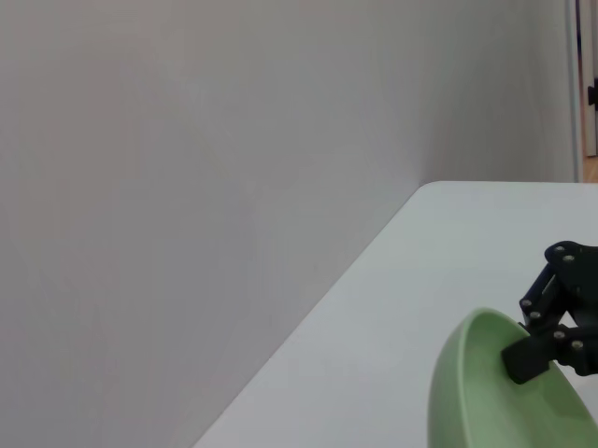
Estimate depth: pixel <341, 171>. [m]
0.722
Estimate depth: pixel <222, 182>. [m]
0.566
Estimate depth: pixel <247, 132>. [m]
0.585
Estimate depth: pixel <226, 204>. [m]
0.572
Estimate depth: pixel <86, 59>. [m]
0.444
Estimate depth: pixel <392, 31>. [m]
0.784
